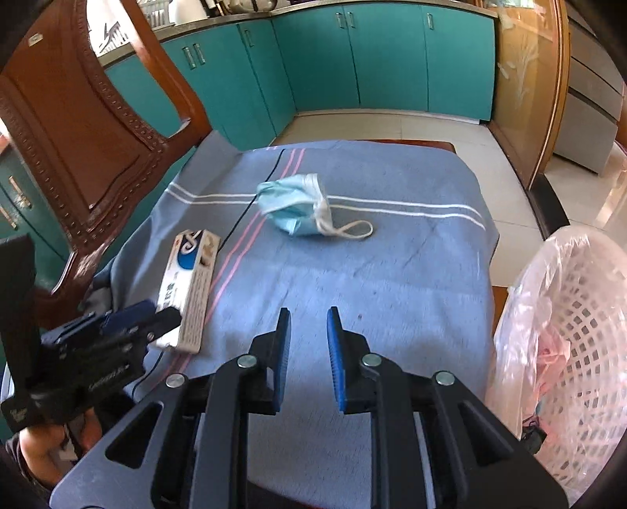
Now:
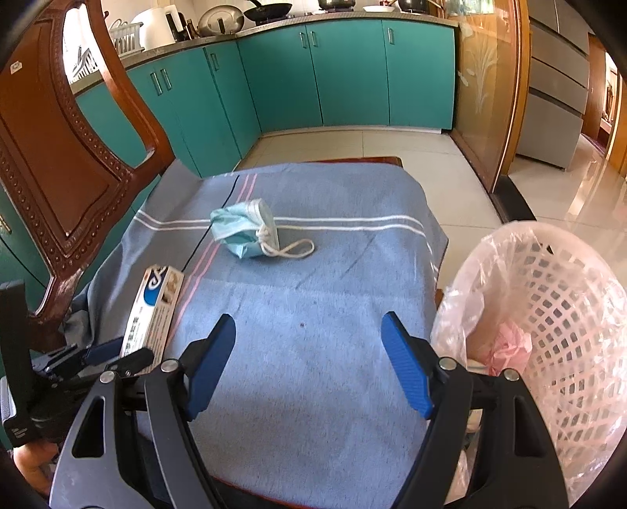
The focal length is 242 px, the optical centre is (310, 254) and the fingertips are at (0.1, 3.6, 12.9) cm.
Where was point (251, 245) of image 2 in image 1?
[305, 220]
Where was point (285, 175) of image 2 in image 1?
[336, 152]
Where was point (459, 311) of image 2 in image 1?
[531, 314]
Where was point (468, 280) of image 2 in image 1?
[537, 282]
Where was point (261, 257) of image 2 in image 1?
[314, 236]
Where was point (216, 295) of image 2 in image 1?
[259, 277]
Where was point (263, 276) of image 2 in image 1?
[315, 259]
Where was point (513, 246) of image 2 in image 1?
[570, 251]
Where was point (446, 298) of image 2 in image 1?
[515, 299]
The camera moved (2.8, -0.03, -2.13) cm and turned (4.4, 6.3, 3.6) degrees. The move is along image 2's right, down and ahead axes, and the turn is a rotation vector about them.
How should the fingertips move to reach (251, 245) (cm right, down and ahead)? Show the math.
Match in image 1: (305, 220)
Lens distortion: small
Corrected for the turn = (305, 220) rotated by (-4.4, -6.3, -3.6) degrees = (277, 240)
Shift in x = 277 − 251 = 26 px
Pixels from centre = 277 − 310 = -33 px
Depth = (focal length × move right − pixels from centre × move ahead) ÷ shift = (242 × 2.8 − (-33) × (-2.13)) ÷ 26 = (677.6 − 70.29) ÷ 26 = 607.31 ÷ 26 = 23.4 cm
Right of the camera = (x − centre x) × depth ÷ focal length = (251 − 310) × 23.4 ÷ 242 = -5.7 cm
Down from the camera = (y − centre y) × depth ÷ focal length = (245 − 254) × 23.4 ÷ 242 = -0.9 cm
Offset = (right, down, depth) − fingertips = (-5.7, -0.9, 23.4) − (0.1, 3.6, 12.9) = (-5.8, -4.5, 10.5) cm
Would closing now pinch that exact spot? no
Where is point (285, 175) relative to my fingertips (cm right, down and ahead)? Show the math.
Match in image 1: (336, 152)
Lens distortion: too large to triangulate
Estimated depth ≈ 33.0 cm
Right of the camera ≈ -3.6 cm
Down from the camera ≈ -11.2 cm
Offset = (right, down, depth) − fingertips = (-3.6, -11.2, 33.0) − (0.1, 3.6, 12.9) = (-3.7, -14.8, 20.1) cm
Would closing now pinch that exact spot? no
